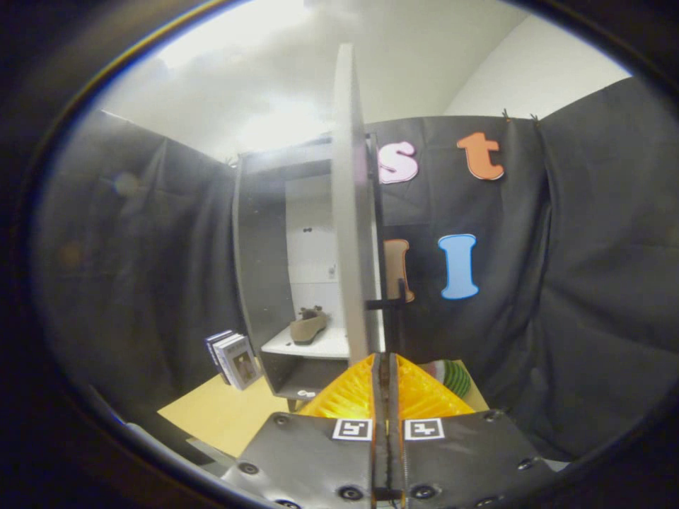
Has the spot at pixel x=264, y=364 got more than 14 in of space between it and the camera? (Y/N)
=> N.
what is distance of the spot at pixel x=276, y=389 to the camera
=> 156 mm.
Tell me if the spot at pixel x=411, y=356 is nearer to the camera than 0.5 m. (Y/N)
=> Y.
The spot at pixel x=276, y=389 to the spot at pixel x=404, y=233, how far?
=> 237 mm.
